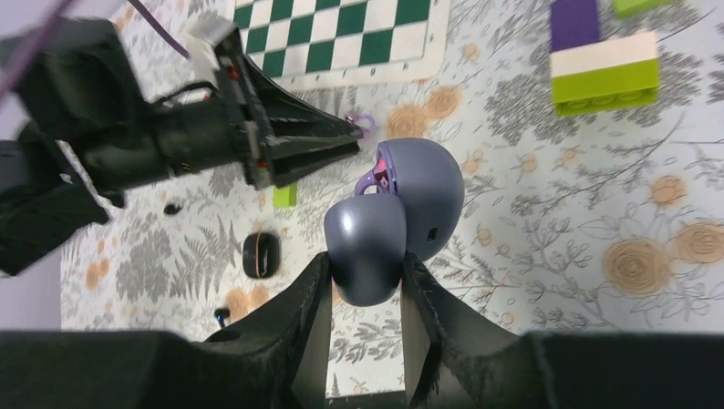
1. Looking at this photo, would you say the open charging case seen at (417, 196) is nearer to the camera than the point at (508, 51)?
Yes.
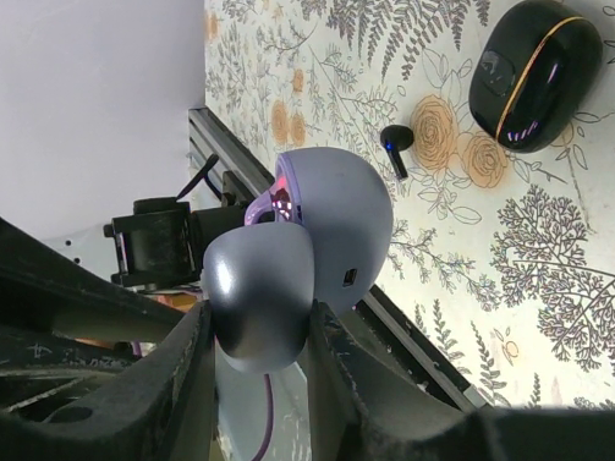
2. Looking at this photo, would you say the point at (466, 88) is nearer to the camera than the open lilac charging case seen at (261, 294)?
No.
